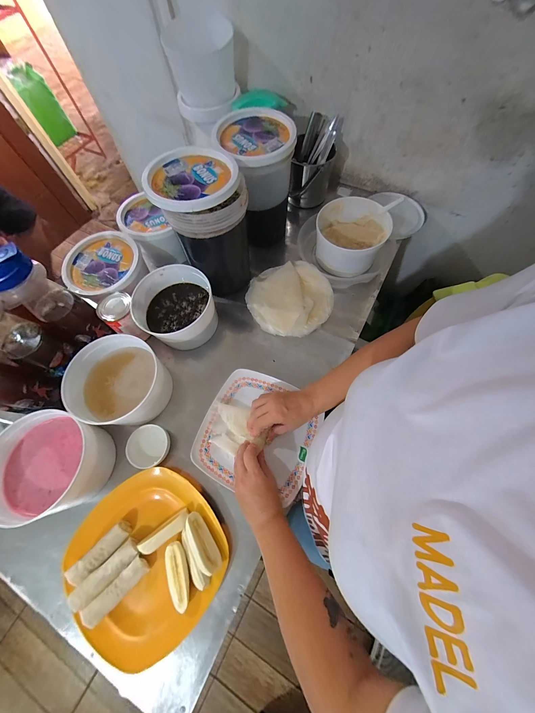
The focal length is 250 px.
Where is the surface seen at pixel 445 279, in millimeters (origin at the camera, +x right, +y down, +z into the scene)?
(646, -279, 906)

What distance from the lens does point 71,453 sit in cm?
44.9

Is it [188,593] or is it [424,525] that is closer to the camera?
[424,525]

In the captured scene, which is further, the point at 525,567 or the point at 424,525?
the point at 424,525

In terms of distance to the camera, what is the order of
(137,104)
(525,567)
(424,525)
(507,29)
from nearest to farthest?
1. (525,567)
2. (424,525)
3. (507,29)
4. (137,104)

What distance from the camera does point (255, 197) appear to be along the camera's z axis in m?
0.568

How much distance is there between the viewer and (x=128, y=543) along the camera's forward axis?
429 mm

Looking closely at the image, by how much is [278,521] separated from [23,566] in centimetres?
46.2

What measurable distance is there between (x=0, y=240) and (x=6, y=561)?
163.9 centimetres

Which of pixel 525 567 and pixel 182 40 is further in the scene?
pixel 182 40

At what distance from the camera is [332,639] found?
0.869 ft

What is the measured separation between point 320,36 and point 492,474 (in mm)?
936

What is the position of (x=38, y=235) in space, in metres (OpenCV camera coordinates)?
(-1.287, -0.683, 1.404)

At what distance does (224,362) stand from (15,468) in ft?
1.373

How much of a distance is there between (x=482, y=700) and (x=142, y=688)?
0.495m

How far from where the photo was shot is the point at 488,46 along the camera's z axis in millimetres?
492

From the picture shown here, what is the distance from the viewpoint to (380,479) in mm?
209

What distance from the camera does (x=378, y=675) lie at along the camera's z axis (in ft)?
0.771

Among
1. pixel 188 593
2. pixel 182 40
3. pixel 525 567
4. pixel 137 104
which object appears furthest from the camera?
pixel 137 104

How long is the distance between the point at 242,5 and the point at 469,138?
0.677 metres

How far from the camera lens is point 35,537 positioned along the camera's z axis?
459 millimetres

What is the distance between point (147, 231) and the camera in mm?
602

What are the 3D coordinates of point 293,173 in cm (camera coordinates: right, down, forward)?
(7.2, -50.5, 69.0)
